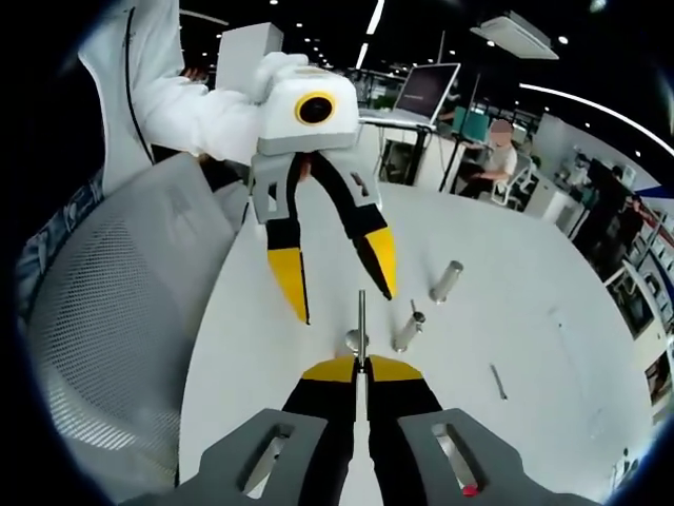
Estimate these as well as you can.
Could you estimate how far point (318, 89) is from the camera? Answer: 11.0 cm
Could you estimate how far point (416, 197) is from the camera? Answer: 54.3 cm
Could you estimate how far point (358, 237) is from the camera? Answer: 15.1 cm
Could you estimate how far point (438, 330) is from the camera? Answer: 25.6 cm
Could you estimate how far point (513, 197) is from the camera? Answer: 256.1 cm
